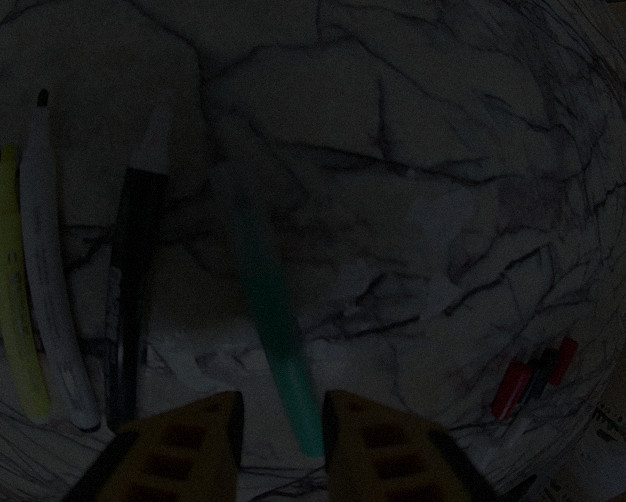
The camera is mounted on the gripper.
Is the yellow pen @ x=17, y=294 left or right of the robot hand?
From what I can see, left.

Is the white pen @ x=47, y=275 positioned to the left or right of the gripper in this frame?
Looks like left.

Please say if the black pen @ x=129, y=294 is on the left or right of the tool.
Should be left.

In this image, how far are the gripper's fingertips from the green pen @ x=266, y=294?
The fingertips are 31 millimetres from the green pen @ x=266, y=294.

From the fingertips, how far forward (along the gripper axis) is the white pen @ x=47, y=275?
15 millimetres.

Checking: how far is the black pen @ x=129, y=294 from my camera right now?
Depth: 94 millimetres.

